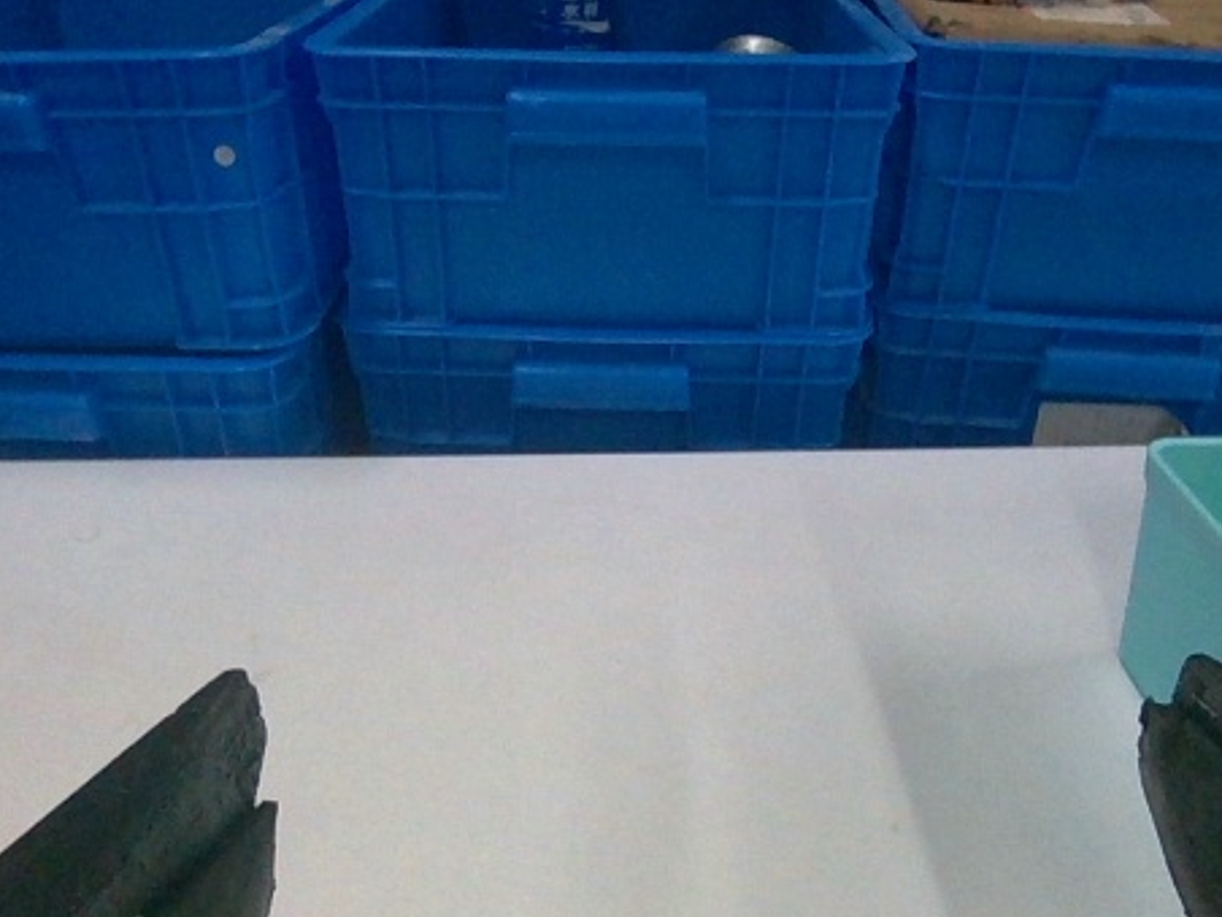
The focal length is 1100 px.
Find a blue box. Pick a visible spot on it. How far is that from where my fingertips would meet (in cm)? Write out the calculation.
Where the fingertips would meet: at (718, 685), depth ≈ 10.0 cm
Blue box: at (671, 182), depth ≈ 58.9 cm
Ahead = object depth - fingertip depth = 58.9 - 10.0 = 48.9 cm
Right of the fingertips ≈ 1.7 cm
Down from the fingertips ≈ -16.0 cm
Total distance = √(ahead² + right² + down²) = √(48.9² + 1.7² + (-16.0)²) = 51.5 cm
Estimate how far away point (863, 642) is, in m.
0.481
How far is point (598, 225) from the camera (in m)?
0.603
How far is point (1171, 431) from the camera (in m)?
0.694
